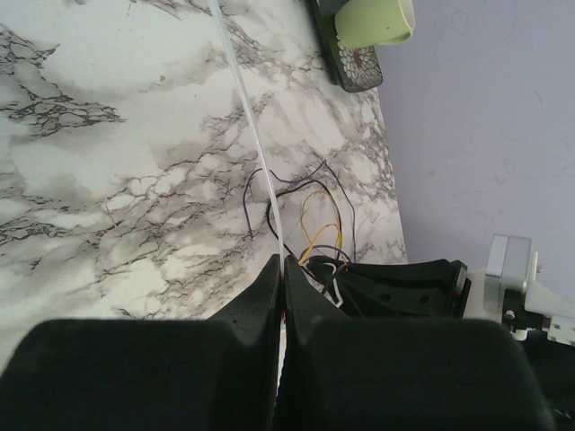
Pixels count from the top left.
the surface at [247, 221] camera depth: 35 cm.
the surface at [195, 72] vs the surface at [544, 369] closest: The surface at [544, 369].
camera depth of the surface at [233, 148]: 34 cm.
Euclidean distance the surface at [233, 148] to the surface at [470, 29]: 60 cm.
camera-to-surface at [120, 144] distance: 25 cm.
